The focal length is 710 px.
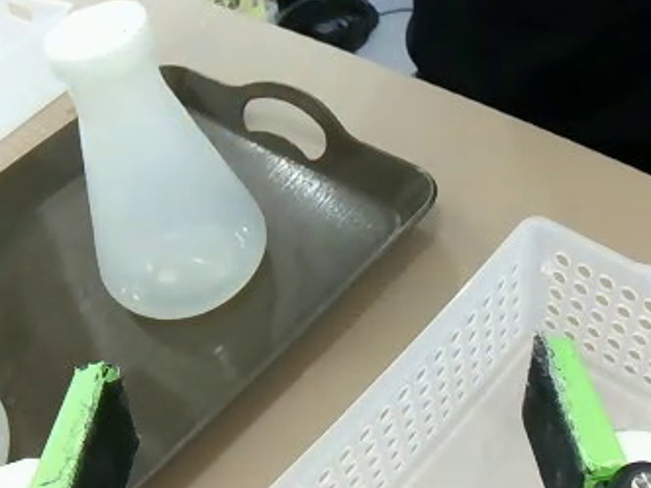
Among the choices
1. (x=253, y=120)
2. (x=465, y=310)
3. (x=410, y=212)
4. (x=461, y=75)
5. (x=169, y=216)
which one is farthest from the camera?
(x=461, y=75)

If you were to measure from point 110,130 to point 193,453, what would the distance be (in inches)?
6.60

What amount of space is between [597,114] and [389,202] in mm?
193

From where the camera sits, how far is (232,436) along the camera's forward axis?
14.02 inches

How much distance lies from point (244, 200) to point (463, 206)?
0.137 m

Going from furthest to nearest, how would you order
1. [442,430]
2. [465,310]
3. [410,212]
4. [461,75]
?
[461,75] > [410,212] > [442,430] > [465,310]

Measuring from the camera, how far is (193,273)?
1.264 feet

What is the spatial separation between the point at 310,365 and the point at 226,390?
4.7cm

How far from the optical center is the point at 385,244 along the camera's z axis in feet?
1.298

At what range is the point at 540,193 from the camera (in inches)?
17.25

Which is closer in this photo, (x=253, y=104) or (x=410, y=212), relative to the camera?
(x=410, y=212)

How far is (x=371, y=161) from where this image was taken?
17.64 inches

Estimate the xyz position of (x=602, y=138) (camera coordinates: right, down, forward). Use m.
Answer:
(0.214, -0.080, 0.516)

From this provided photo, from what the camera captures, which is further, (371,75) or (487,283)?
(371,75)

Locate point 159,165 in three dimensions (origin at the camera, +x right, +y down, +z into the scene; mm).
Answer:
(-82, -39, 346)

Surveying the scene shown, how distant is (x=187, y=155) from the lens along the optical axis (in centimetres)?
35.6

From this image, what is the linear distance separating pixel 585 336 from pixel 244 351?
181 mm

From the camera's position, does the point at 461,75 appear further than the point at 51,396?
Yes

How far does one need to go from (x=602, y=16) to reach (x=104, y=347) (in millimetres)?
392

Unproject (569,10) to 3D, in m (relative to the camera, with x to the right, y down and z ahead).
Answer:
(0.172, -0.162, 0.462)

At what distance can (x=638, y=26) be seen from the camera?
44.2 cm

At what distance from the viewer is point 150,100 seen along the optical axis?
1.069ft

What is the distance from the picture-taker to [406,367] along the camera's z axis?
0.285 metres
